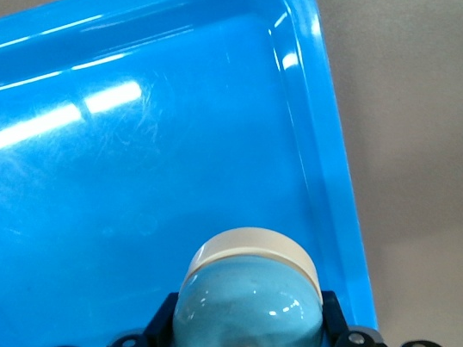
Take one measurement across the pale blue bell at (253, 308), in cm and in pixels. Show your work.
Real size ≈ 5.4 cm
Edges: (175, 308), (322, 308)
Size in the image = 322 - 175 = 147 px
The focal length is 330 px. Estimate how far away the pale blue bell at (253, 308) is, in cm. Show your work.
Depth = focal length · real size / size in the image = 330 · 5.4 / 147 = 12.1 cm
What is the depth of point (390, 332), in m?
0.253
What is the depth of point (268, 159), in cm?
20.9
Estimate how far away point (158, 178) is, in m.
0.216
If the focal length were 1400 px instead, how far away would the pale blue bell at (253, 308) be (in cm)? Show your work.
Depth = focal length · real size / size in the image = 1400 · 5.4 / 147 = 51.4 cm
